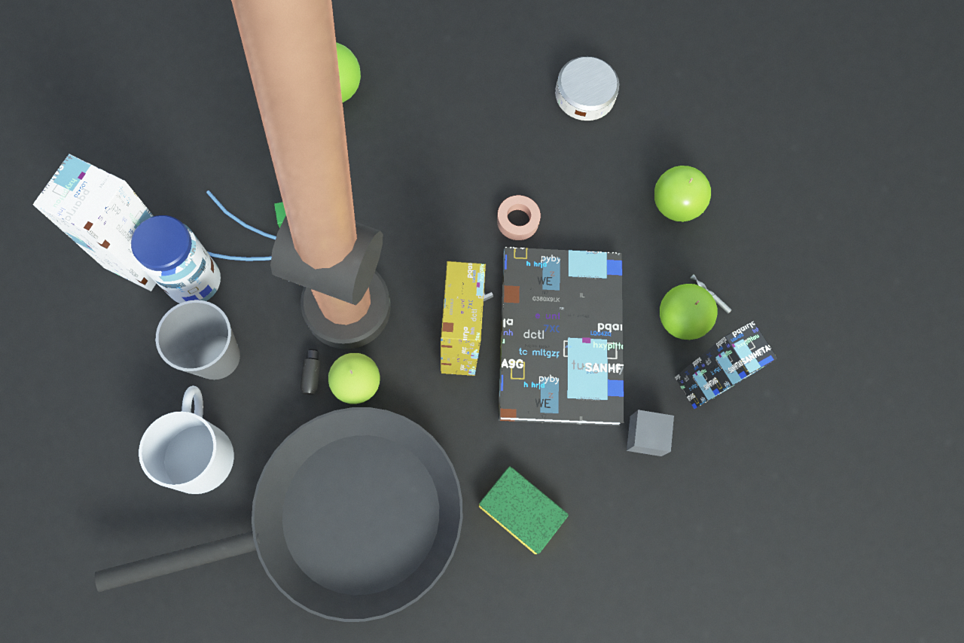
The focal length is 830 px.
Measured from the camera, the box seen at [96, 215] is eight hundred seventy-seven millimetres away.
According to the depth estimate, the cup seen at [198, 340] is one thousand thirty-two millimetres from the camera.
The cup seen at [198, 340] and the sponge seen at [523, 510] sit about four hundred fifty millimetres from each other.
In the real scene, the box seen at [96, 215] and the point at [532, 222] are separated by five hundred eighteen millimetres, point to point.
